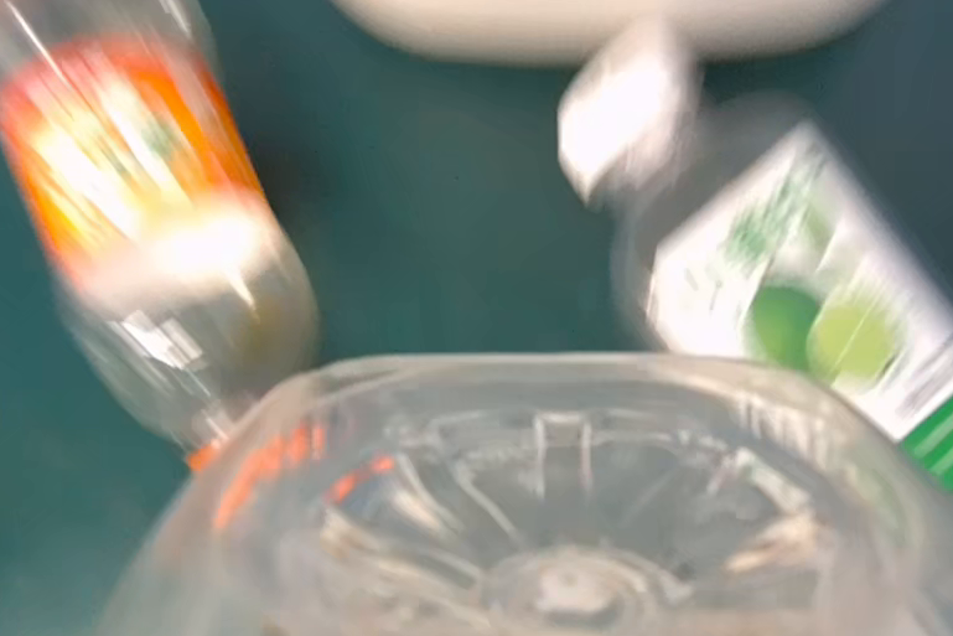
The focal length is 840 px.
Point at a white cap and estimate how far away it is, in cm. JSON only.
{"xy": [632, 94], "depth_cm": 23.1}
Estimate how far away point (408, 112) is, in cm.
27.1
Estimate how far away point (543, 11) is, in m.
0.234
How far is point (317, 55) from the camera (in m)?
0.272
